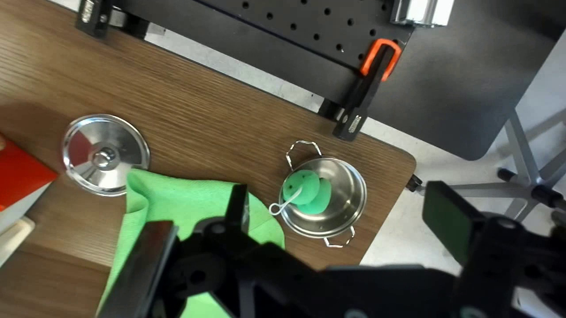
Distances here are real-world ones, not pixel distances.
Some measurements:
> How much is the distance from pixel x=502, y=107 to pixel x=512, y=250?
0.34 m
> How much is the distance from pixel x=163, y=232 to pixel x=430, y=232?
1.26 m
> How much is the distance from pixel x=478, y=186 to pixel x=448, y=210?
1.12 m
> By what amount is pixel x=478, y=186 deeper than pixel x=512, y=250?
1.00 m
